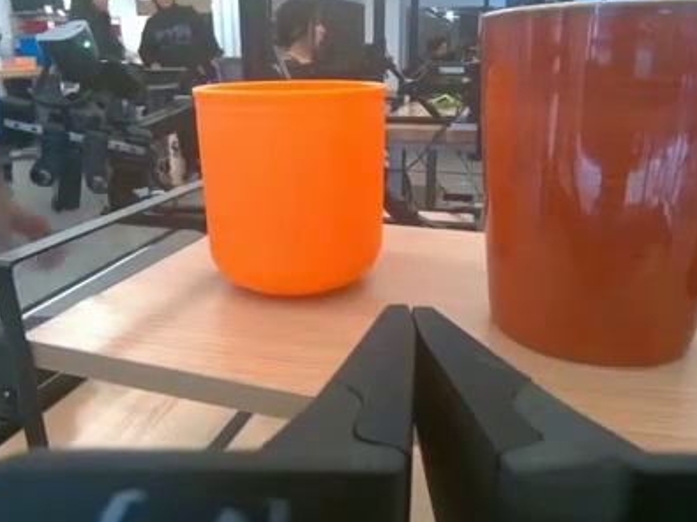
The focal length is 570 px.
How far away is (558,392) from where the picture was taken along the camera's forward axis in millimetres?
195

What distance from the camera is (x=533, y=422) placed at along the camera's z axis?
64 mm

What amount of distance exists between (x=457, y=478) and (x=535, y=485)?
0.024m

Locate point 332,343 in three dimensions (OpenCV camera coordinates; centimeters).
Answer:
(-0.6, 3.2, 22.8)

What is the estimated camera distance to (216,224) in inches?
10.23

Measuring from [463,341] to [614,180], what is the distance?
11.9cm

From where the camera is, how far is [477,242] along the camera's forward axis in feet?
1.099

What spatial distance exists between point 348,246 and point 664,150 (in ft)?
0.430

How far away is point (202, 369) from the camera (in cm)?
20.8

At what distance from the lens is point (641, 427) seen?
17.8 centimetres

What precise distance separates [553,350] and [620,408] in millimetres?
33

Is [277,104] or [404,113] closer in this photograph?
[277,104]

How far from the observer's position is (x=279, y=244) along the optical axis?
0.248 m

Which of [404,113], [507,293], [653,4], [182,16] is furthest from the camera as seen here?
[182,16]

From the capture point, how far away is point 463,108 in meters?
2.288

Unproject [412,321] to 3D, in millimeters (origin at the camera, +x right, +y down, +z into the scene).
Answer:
(11, 10, 98)

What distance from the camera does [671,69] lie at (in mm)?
164

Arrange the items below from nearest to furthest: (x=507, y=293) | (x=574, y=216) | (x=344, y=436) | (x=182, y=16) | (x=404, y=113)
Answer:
(x=344, y=436) → (x=574, y=216) → (x=507, y=293) → (x=404, y=113) → (x=182, y=16)

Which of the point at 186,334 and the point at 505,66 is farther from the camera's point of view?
the point at 186,334

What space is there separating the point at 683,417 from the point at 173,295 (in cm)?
20.8

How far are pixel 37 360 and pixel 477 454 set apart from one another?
8.48 inches

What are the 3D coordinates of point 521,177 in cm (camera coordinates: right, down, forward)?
(6.0, -2.9, 19.9)

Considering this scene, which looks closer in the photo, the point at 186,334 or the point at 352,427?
the point at 352,427
